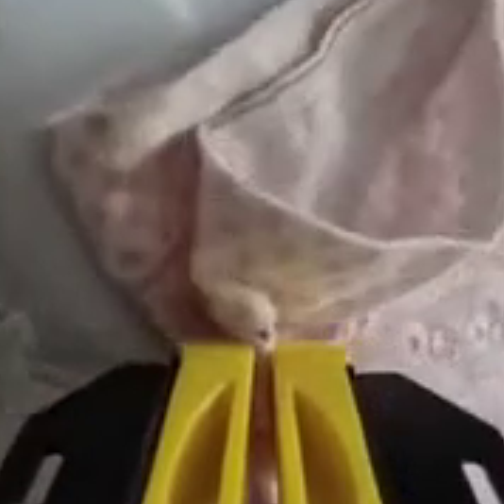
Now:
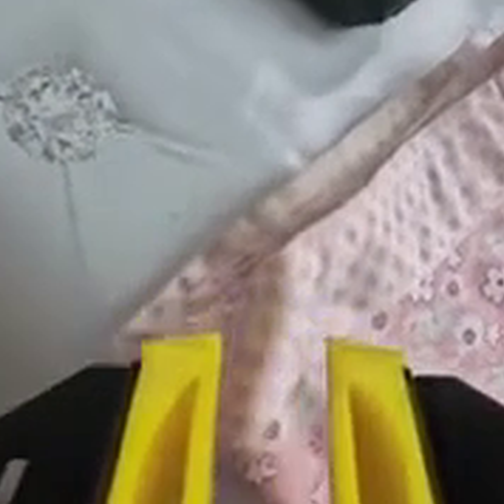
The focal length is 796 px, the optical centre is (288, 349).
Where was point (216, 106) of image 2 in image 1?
out of view
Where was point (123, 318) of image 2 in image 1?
[22, 94]
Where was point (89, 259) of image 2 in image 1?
out of view
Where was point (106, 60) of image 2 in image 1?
out of view
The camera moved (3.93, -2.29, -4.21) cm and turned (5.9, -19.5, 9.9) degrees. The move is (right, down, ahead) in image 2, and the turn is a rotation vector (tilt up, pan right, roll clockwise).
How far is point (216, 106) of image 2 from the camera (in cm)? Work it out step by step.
Same point in image 1: out of view, so can't triangulate
Depth ~ 25.0 cm
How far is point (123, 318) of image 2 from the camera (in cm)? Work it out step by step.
Same point in image 1: (22, 94)
Lens distortion: too large to triangulate
Depth ~ 21.7 cm
